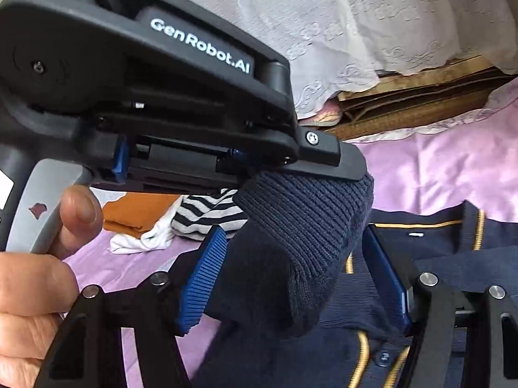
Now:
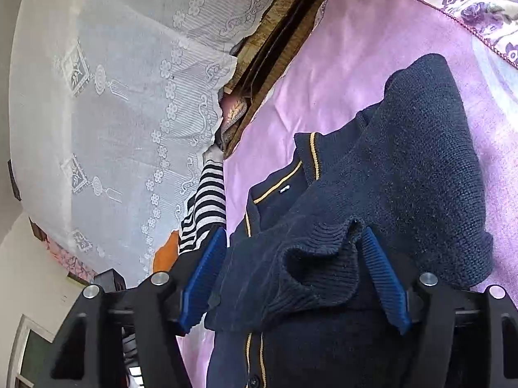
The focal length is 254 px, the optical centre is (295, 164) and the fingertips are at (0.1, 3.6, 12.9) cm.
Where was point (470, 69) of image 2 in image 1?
out of view
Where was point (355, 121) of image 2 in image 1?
out of view
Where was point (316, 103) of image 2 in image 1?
[463, 184]
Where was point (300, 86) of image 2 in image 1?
[452, 158]
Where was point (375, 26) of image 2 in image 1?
out of view
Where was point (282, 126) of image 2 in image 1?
[415, 176]
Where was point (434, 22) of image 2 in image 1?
out of view
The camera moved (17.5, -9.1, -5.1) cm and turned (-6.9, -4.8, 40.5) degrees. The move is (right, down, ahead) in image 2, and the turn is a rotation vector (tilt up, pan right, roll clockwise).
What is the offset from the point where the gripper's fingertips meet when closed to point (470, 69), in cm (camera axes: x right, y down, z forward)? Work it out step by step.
Same point in image 1: out of view, so can't triangulate
Depth by eye ≈ 11.6 cm
Right of the camera ≈ 10.4 cm
Down from the camera ≈ -5.6 cm
Offset = (right, down, depth) − fingertips = (10.4, -5.6, 11.6) − (0.1, 3.6, 12.9) = (10.3, -9.2, -1.3) cm
Would closing now pinch that exact spot? no
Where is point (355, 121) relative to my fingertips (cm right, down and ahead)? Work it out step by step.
Same point in image 1: out of view, so can't triangulate
Depth by eye ≈ 19.9 cm
Right of the camera ≈ 4.8 cm
Down from the camera ≈ -3.5 cm
Offset = (right, down, depth) − fingertips = (4.8, -3.5, 19.9) − (0.1, 3.6, 12.9) = (4.7, -7.1, 7.0) cm
Would closing now pinch that exact spot? no
